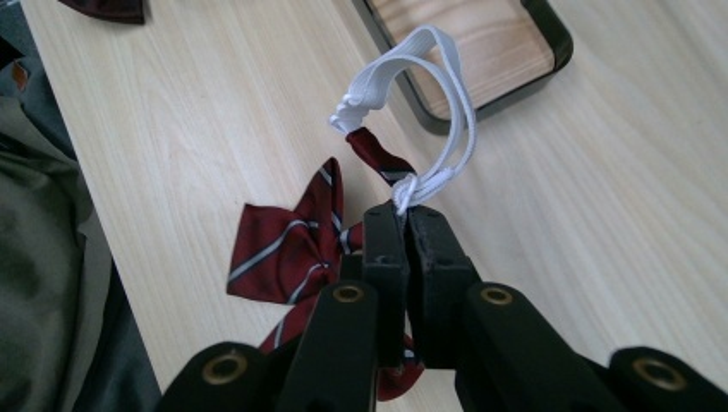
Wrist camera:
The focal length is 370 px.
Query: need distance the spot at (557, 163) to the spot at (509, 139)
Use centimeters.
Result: 3.5
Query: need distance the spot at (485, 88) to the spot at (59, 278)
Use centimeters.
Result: 37.0
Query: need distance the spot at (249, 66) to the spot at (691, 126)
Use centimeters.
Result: 29.9
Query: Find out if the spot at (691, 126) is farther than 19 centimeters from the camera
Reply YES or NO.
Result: YES
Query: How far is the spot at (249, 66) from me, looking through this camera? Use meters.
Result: 0.266
